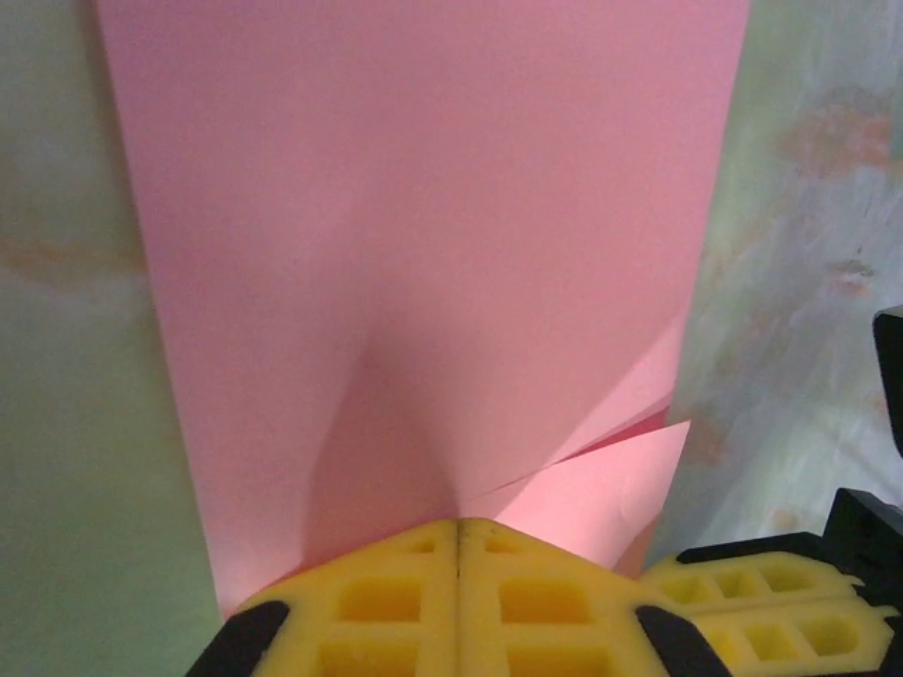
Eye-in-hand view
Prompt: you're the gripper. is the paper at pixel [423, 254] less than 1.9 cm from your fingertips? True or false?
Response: false

